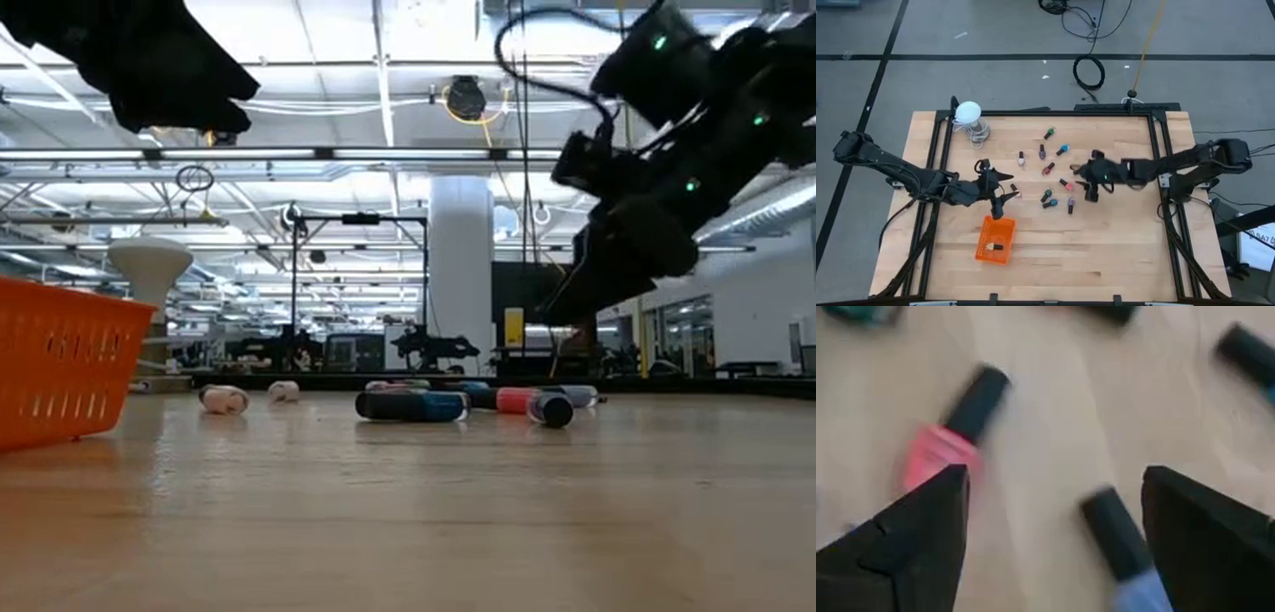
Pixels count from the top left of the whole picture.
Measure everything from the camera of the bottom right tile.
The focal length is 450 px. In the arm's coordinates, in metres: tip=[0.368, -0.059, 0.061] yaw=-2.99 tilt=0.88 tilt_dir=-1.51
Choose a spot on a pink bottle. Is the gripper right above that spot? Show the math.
Pink bottle: at (954, 441)
Going straight down, the gripper lands at: (1019, 537)
Error right in the image ~ -0.026 m
Error up in the image ~ 0.029 m
Image right, in the arm's axes = (cos(yaw), sin(yaw)) = (cos(-2.99), sin(-2.99)) = (-0.989, -0.151)
Image up, in the arm's axes = (-sin(yaw), cos(yaw)) = (0.151, -0.989)
Move = error right * image right + error up * image up = -0.026 * (-0.989, -0.151) + 0.029 * (0.151, -0.989) = (0.030, -0.025) m
New position = tip + move = (0.368, -0.059) + (0.030, -0.025) = (0.398, -0.084) m
Distance to move = sqrt(0.030**2 + (-0.025)**2) = 0.039 m
Lined up (within 0.02 m)? 0.039 >= 0.02, so no
